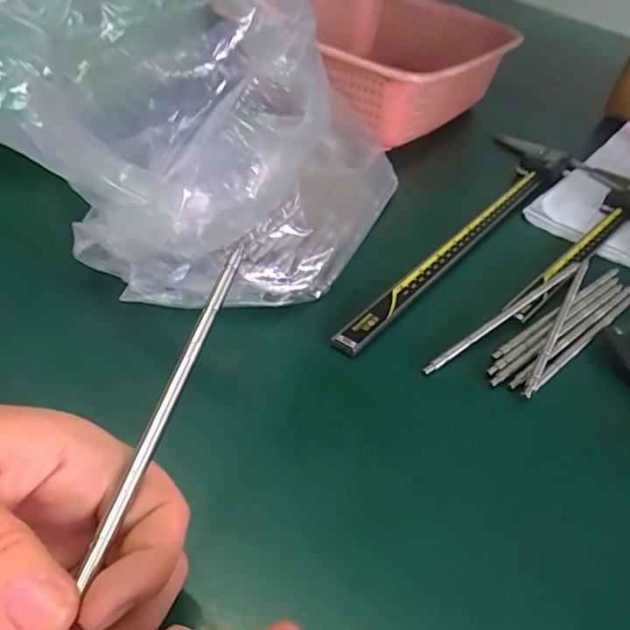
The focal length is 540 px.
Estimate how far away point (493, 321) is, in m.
0.337
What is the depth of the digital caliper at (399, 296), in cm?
41.8
